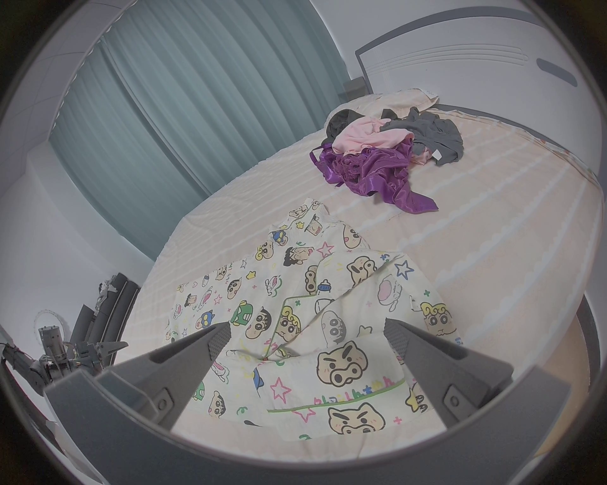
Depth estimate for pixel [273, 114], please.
roughly 46.0 in

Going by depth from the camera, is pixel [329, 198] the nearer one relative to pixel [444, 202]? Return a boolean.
false

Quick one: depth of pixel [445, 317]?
roughly 5.3 in

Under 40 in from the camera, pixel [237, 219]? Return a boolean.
true

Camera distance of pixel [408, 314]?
roughly 6.2 in

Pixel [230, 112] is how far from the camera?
roughly 42.7 in

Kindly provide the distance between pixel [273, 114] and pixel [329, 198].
roughly 50.9 in

